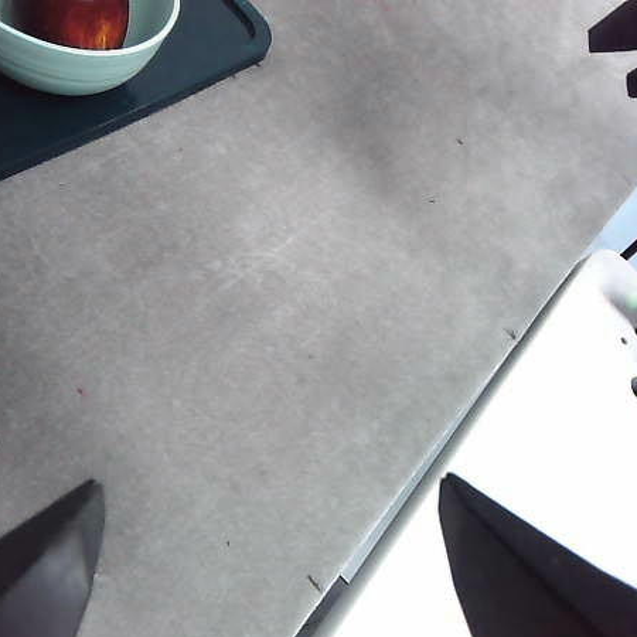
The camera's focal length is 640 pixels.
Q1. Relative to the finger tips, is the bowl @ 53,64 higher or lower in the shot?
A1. higher

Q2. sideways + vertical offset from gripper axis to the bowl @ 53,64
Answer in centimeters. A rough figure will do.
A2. 11 to the left; 9 up

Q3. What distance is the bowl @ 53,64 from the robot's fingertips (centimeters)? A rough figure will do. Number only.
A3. 27

